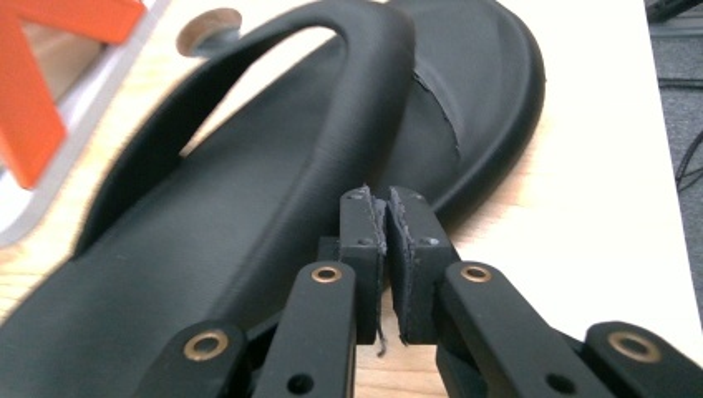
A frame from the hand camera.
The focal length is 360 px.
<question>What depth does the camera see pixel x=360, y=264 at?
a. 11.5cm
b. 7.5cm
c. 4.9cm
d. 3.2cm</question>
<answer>b. 7.5cm</answer>
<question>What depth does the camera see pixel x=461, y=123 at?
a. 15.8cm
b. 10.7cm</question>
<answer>a. 15.8cm</answer>
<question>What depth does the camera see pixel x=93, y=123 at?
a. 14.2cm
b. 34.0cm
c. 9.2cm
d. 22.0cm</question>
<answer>d. 22.0cm</answer>
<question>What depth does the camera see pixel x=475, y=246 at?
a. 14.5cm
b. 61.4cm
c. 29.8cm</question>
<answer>a. 14.5cm</answer>
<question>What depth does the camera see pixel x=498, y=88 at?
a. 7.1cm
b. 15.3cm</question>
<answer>b. 15.3cm</answer>
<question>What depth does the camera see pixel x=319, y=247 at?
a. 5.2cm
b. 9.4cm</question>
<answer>b. 9.4cm</answer>
